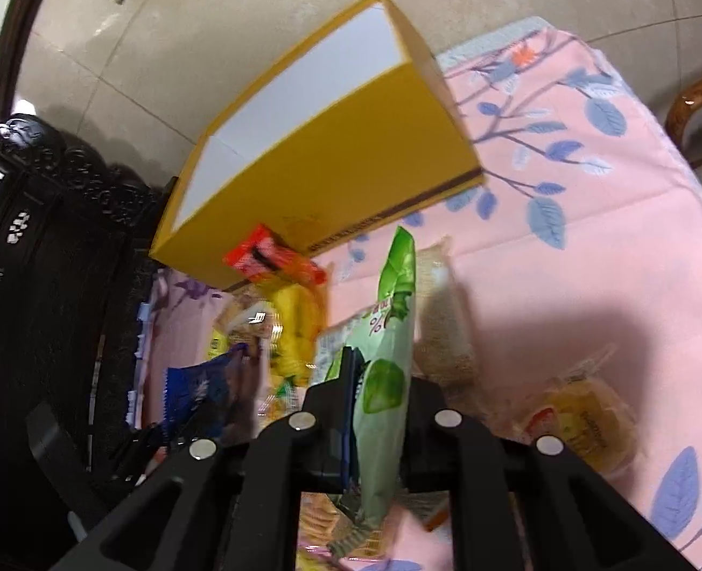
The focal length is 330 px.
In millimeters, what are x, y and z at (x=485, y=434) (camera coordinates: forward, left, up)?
(70, -32, -37)

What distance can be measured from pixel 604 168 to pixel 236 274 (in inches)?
14.11

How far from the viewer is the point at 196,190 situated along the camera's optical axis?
1.285ft

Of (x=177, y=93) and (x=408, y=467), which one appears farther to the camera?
(x=177, y=93)

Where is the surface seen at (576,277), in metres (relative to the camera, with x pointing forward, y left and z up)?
(0.164, -0.133, 0.004)

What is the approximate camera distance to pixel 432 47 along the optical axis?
0.334 meters

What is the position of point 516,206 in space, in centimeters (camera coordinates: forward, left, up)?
(20.7, -11.5, 5.5)

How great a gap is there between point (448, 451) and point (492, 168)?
22.4 cm

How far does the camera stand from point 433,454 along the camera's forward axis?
0.071 metres

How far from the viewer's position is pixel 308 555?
17.5 centimetres

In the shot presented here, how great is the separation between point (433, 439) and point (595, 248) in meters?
0.164

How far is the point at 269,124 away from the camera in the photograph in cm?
42.1

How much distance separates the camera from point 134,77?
0.337 m

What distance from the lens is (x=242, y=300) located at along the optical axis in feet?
1.042

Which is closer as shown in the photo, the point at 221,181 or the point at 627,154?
the point at 627,154

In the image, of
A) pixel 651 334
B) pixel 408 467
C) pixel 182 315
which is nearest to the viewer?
pixel 408 467

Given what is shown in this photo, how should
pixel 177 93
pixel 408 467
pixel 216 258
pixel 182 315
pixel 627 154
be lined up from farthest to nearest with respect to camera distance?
pixel 182 315 → pixel 177 93 → pixel 216 258 → pixel 627 154 → pixel 408 467

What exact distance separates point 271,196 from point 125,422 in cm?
42.9

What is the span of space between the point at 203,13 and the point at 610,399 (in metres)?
0.518

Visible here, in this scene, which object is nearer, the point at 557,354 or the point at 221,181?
the point at 557,354

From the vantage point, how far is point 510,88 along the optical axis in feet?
0.804

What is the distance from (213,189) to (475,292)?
369mm

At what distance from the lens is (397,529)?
0.566 feet
